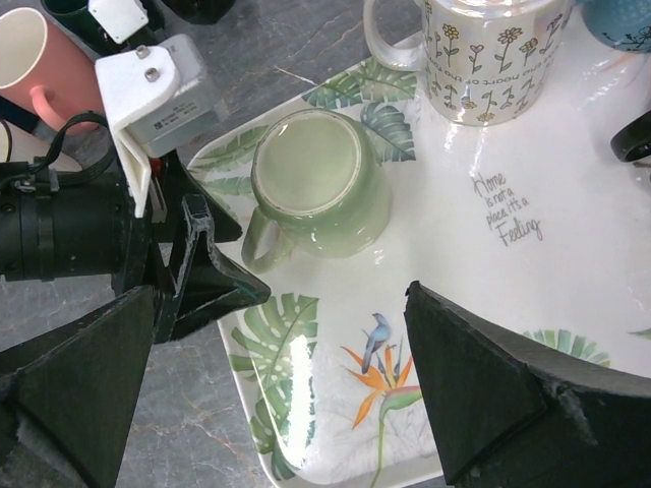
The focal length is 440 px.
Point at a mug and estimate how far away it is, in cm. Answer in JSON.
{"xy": [316, 175], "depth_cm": 27.2}
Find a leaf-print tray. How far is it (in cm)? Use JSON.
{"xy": [532, 229], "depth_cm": 30.7}
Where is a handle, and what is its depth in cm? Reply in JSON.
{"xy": [269, 261], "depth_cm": 36.7}
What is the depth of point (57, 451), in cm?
8.5
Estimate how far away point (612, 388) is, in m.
0.061
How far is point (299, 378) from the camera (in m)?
0.337
